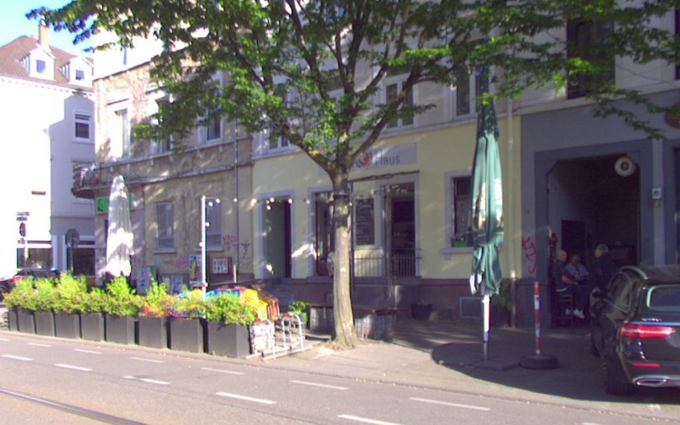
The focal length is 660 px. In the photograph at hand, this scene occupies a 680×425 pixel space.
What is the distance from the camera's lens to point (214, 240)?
71.4ft

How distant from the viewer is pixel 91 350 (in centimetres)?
1235

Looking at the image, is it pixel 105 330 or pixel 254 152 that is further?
pixel 254 152

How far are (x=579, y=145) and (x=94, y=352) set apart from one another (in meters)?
10.6

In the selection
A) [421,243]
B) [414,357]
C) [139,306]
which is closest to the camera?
[414,357]

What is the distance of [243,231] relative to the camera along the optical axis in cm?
2059

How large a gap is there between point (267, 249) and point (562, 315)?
931 cm

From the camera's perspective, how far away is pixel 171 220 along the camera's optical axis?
23174 mm

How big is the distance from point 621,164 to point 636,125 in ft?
12.1

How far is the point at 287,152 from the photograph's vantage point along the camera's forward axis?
64.1ft

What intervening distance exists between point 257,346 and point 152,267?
42.1 ft

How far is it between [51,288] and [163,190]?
836cm

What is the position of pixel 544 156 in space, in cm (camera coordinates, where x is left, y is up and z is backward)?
(-446, 117, -1469)

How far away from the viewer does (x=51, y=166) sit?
38.8 m

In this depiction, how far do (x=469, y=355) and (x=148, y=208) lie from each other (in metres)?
16.5

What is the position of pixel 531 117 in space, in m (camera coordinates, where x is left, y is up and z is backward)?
(-4.22, 2.02, -14.90)

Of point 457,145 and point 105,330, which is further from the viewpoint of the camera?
point 457,145

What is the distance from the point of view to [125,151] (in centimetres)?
2586

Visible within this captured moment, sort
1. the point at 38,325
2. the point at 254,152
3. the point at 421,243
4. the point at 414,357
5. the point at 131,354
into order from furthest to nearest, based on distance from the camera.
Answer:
the point at 254,152 → the point at 421,243 → the point at 38,325 → the point at 131,354 → the point at 414,357

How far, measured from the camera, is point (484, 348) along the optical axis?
11.5 meters

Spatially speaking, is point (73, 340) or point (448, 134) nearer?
point (73, 340)

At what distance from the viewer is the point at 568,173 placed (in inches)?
621

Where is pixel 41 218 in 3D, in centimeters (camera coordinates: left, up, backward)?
(1752, -34, -3823)
